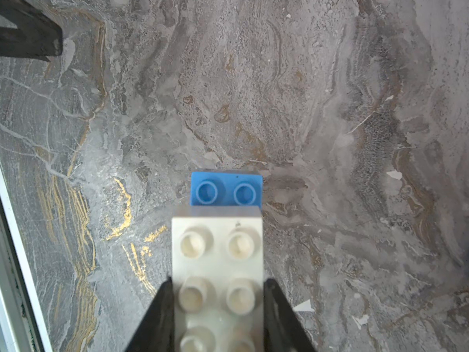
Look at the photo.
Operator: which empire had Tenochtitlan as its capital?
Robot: Tenochtitlan was the capital of the Aztec Empire.
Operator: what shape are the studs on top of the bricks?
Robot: The studs are round.
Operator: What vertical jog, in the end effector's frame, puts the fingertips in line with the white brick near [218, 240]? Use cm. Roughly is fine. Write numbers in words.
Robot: Up two centimetres.
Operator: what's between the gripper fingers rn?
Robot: A white studded toy brick is between the fingers.
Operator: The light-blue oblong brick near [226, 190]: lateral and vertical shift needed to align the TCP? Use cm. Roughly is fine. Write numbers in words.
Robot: Right zero centimetres, up two centimetres.
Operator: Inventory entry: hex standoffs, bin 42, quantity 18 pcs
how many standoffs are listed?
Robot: 18 pcs
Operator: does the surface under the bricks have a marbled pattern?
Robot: Yes, it has a marbled, veined pattern.
